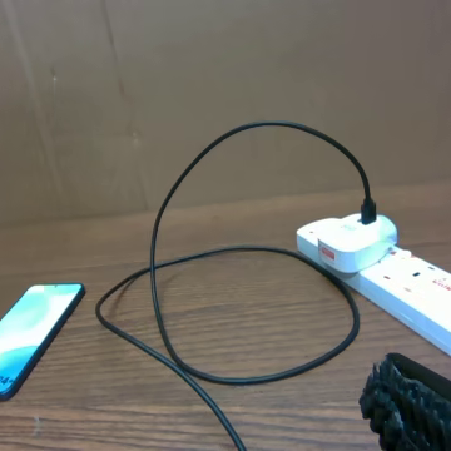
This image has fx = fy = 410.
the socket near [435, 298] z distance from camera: 32.1 cm.
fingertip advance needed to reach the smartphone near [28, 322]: 26.7 cm.
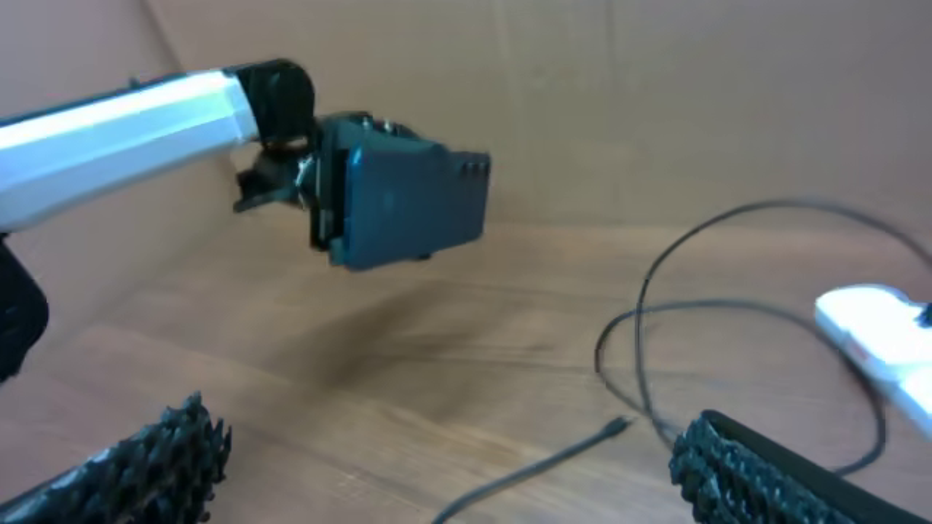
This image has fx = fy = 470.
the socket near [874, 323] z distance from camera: 37.9 cm.
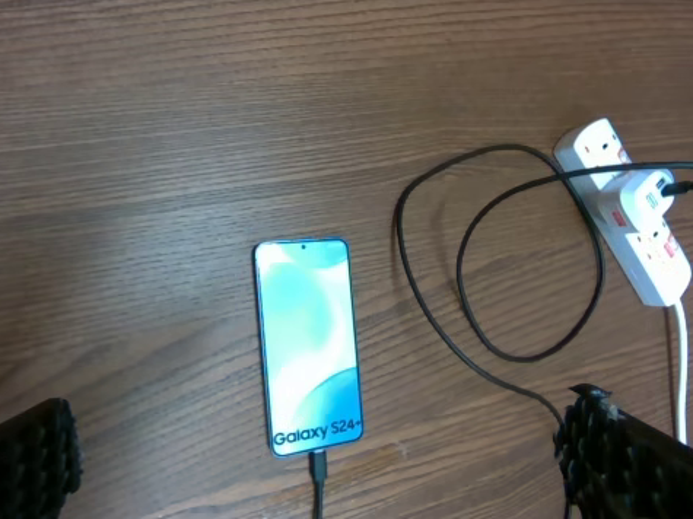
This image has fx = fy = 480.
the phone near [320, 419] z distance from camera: 35.8 cm.
